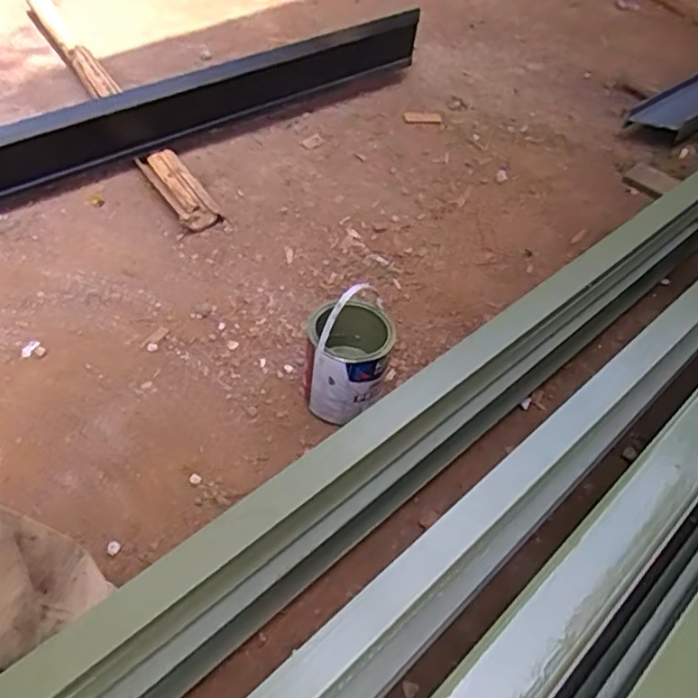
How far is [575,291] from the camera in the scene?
1.162 m

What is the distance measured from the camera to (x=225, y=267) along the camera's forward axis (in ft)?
5.080

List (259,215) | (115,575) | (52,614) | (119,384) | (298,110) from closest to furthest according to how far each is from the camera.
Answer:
1. (52,614)
2. (115,575)
3. (119,384)
4. (259,215)
5. (298,110)

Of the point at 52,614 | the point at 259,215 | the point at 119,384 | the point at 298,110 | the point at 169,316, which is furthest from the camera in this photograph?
the point at 298,110

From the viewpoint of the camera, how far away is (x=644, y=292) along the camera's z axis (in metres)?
1.572

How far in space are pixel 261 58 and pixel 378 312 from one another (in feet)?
5.186

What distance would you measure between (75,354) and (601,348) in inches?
47.95

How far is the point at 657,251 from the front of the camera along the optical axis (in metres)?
1.432

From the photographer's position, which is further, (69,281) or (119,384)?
(69,281)

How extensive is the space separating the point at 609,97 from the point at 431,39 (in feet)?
2.571

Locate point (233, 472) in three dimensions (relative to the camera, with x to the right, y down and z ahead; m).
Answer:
(-0.219, 0.235, 1.173)

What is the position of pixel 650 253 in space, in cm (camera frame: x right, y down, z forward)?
(68.9, -21.7, 141.3)

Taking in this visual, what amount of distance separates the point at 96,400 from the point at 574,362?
1054 millimetres

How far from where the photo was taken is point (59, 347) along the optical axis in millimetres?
1313

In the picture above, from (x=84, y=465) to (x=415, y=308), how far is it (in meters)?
0.805

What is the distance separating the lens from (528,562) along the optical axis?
1.141 m

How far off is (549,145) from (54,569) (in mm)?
2043

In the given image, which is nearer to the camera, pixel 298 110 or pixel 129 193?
pixel 129 193

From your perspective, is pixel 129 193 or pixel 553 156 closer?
pixel 129 193

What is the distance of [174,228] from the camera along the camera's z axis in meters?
1.601

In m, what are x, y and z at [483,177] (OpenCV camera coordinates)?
(0.406, -0.517, 1.864)

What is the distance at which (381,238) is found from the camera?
5.486 ft

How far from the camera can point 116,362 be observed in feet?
4.268
